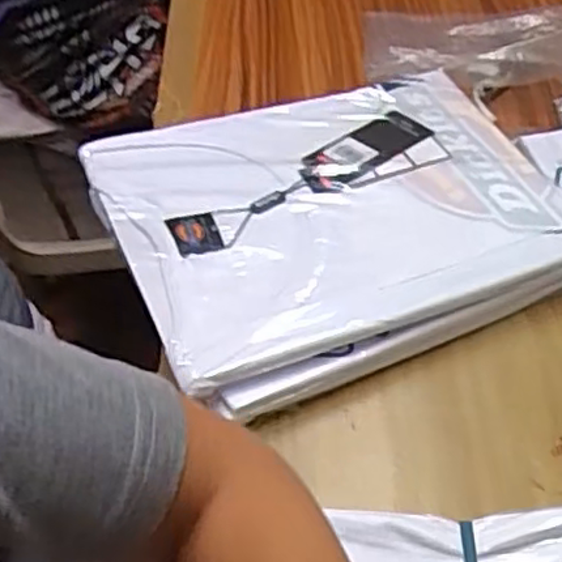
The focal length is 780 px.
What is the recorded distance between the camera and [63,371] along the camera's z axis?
0.27m

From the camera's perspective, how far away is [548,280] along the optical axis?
0.56m

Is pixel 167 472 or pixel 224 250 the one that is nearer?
pixel 167 472

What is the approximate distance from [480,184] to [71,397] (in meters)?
0.44

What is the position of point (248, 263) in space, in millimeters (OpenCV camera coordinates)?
(-21, -10, 577)

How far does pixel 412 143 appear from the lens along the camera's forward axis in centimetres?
67.0

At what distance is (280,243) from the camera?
59.5 cm

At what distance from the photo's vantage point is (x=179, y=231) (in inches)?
23.61

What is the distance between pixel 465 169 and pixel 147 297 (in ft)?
0.90

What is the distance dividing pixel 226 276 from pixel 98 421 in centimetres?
31.0

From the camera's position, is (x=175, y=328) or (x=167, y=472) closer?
(x=167, y=472)

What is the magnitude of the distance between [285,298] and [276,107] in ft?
0.70

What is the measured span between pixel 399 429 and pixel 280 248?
0.16m

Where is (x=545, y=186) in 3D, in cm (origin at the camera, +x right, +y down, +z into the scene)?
(20.8, -7.4, 61.1)

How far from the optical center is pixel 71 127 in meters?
1.25

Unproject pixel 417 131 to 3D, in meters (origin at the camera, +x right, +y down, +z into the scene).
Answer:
(0.118, -0.125, 0.688)

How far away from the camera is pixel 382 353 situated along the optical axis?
53.5 centimetres

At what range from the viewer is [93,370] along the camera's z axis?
28.3 cm

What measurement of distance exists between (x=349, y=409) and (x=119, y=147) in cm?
28.6

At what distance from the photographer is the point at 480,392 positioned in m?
0.53
